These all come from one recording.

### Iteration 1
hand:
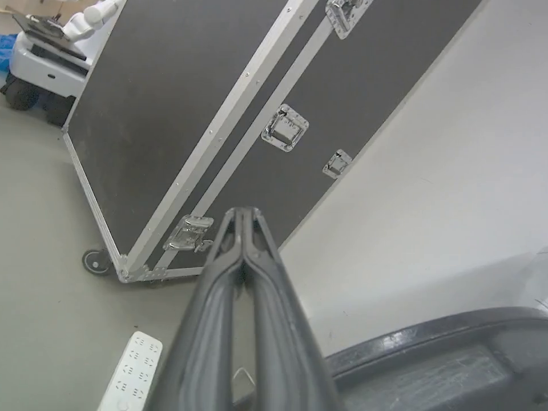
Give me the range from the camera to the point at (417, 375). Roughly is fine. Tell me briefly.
17 cm, roughly.
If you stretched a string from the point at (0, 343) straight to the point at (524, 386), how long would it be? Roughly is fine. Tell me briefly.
About 91 cm apart.
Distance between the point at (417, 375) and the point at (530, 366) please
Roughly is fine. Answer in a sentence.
My estimate is 8 cm.
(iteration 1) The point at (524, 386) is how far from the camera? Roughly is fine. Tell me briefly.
Roughly 19 cm from the viewpoint.
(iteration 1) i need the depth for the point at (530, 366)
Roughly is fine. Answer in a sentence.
That's 18 cm.

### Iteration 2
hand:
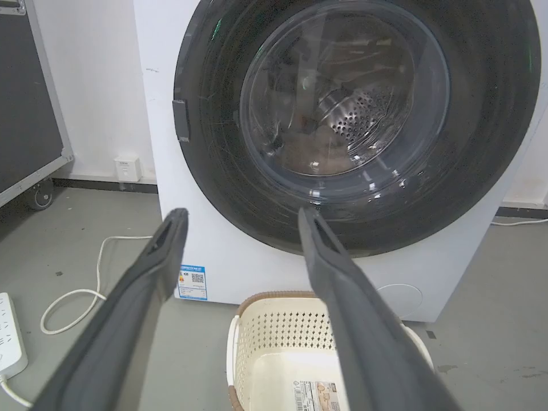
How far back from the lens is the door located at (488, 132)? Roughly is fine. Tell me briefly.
40 cm or so.
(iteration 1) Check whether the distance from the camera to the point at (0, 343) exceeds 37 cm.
Yes.
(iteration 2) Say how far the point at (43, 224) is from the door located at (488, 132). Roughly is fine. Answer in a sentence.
It comes to 127 cm.
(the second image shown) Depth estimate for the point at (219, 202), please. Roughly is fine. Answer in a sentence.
That's 48 cm.
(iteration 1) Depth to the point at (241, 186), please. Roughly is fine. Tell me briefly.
Around 86 cm.
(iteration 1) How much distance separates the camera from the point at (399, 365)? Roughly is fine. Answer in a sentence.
The point at (399, 365) sits about 17 cm away.
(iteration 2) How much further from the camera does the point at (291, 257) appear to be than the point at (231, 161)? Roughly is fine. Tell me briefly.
Just about 12 cm.
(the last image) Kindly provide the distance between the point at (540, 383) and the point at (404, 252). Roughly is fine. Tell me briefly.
About 41 cm apart.
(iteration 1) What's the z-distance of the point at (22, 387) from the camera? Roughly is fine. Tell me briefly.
54 cm.
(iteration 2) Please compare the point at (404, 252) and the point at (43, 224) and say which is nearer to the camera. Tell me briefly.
Looks like the point at (404, 252).
